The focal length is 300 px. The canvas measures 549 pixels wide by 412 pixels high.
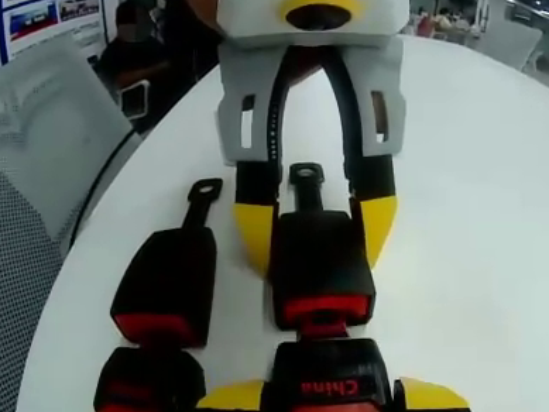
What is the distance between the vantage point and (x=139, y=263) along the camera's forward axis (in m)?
0.155

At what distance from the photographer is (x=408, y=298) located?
0.516 ft

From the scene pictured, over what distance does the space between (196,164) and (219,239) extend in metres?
0.118

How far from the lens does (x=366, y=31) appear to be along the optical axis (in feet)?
0.342

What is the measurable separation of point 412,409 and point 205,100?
1.577 ft

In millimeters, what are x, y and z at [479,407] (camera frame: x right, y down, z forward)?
(101, 98, 98)

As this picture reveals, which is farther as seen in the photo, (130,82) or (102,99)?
(130,82)

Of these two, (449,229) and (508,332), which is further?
(449,229)

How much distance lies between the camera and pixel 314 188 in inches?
8.35

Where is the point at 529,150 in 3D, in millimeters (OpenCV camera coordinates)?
(328, -93, 286)

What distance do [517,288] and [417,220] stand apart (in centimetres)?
9.2

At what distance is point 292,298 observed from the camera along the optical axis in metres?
0.132

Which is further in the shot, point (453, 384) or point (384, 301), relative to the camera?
point (384, 301)

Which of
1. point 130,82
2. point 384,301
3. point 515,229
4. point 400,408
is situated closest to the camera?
point 400,408

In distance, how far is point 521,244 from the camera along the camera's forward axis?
0.177m

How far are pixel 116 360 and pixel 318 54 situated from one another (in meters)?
0.176

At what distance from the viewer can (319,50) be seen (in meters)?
0.135

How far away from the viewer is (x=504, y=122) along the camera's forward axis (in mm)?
348

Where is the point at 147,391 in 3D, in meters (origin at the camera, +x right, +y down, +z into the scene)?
(-0.056, 0.072, 0.097)

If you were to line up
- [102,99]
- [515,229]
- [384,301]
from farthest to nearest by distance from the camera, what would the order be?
[102,99], [515,229], [384,301]

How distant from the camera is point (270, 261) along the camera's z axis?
16.3cm

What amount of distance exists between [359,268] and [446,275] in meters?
0.075

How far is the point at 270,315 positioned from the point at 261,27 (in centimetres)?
14.2
